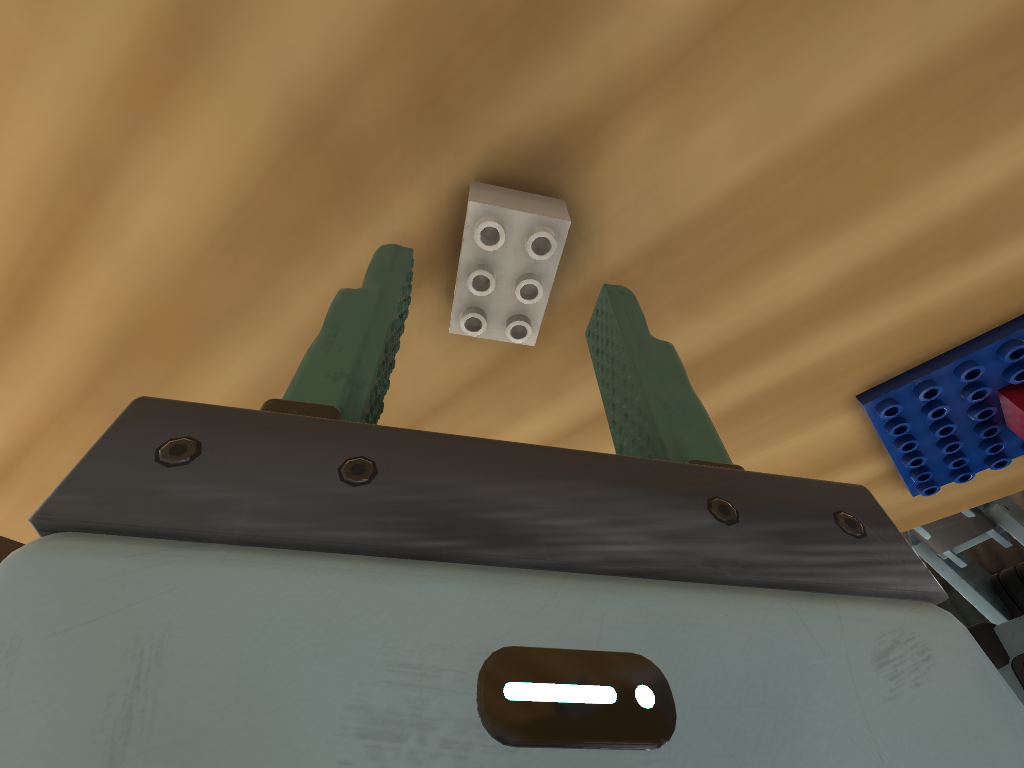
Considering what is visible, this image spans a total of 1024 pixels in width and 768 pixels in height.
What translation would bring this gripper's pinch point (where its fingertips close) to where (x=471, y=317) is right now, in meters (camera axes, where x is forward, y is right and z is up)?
(0.014, -0.012, -0.006)

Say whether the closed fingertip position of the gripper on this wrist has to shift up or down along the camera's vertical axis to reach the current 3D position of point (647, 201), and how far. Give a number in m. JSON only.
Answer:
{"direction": "up", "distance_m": 0.033}

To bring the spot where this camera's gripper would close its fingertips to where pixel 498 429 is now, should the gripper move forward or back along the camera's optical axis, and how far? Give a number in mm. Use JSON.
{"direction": "forward", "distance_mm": 78}

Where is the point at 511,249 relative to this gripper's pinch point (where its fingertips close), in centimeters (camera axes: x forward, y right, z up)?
(-0.1, 0.2, 1.4)

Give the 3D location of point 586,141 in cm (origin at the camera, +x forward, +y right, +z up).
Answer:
(14.7, 2.3, 7.6)

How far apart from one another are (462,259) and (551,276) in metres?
0.030

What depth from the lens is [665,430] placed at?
0.099 meters

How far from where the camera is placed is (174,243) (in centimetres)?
16.4

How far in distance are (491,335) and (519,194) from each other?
0.048 metres

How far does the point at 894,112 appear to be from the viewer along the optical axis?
144 millimetres

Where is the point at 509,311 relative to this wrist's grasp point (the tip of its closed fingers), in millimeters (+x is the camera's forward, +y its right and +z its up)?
(14, 1, -4)

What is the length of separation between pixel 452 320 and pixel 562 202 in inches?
2.13

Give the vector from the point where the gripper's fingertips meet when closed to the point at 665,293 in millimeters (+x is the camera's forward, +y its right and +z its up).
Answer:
(33, 62, 6)

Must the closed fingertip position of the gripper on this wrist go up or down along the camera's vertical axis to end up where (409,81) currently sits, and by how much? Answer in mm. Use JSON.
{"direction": "up", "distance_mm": 58}

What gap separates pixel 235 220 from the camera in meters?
0.160

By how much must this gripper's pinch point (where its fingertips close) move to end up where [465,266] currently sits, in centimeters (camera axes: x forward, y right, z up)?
(0.2, -1.3, 0.9)

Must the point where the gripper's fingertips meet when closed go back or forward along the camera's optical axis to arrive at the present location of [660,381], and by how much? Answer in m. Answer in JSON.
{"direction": "back", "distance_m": 0.039}

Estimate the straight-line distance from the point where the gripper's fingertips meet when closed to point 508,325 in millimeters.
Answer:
15

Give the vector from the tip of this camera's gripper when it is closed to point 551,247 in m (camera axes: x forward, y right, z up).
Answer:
(-0.005, 0.014, 0.013)

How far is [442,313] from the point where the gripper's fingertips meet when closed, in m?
0.044
